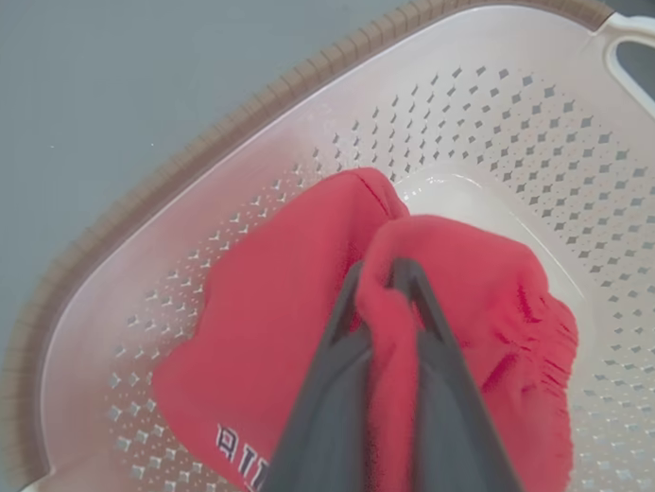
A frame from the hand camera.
[request] Work out how far the cream perforated plastic basket near (641, 237) is from the camera's viewpoint.
[1] 22 cm [2] 15 cm
[reply] 1
[request] I want to know how far the point at (420, 140) is from the camera.
[1] 28 cm [2] 39 cm [3] 56 cm
[reply] 1
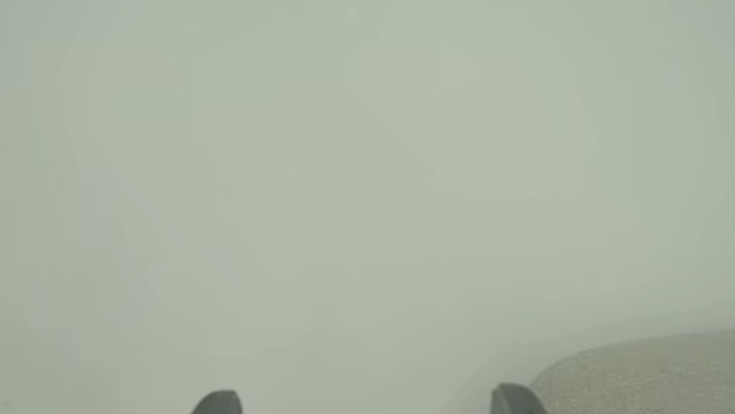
[request] Work out how far the point at (710, 405) is from the camera's viewpoint.
[1] 59 cm [2] 21 cm [3] 35 cm [4] 98 cm
[reply] 3
[request] I want to know how far the point at (678, 268) is from the camera.
[1] 125 cm [2] 58 cm [3] 13 cm [4] 27 cm
[reply] 2
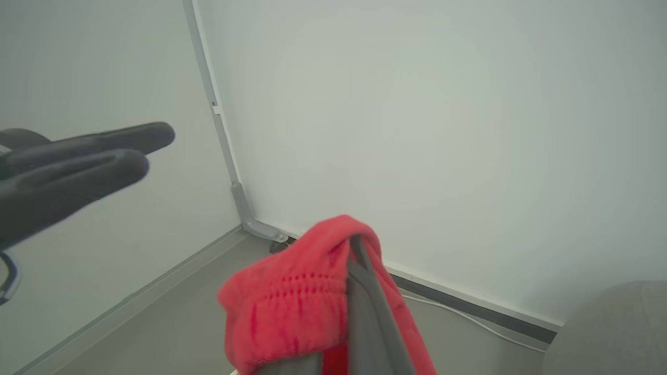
[request] Work out how far the point at (485, 95) is from the camera's viewpoint.
[1] 44 cm [2] 93 cm
[reply] 1
[request] I want to know how far the point at (238, 120) is from the camera.
[1] 54 cm [2] 80 cm
[reply] 2
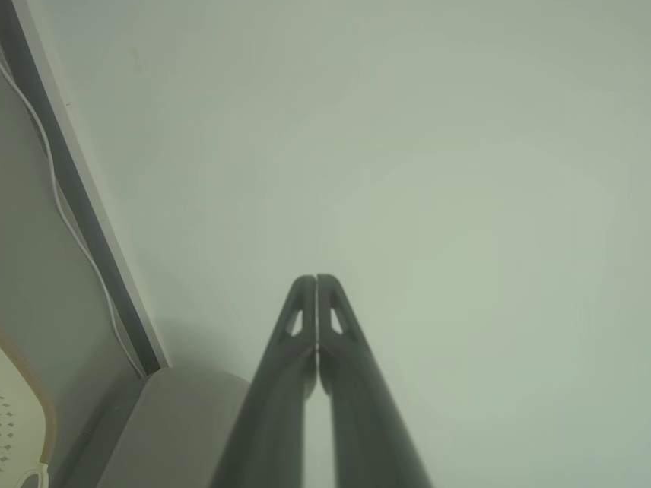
[request] Work out how far the point at (525, 270) is from the camera's viewpoint.
[1] 71 cm [2] 154 cm
[reply] 1
[request] I want to know how far the point at (592, 361) is from the camera.
[1] 136 cm [2] 80 cm
[reply] 2
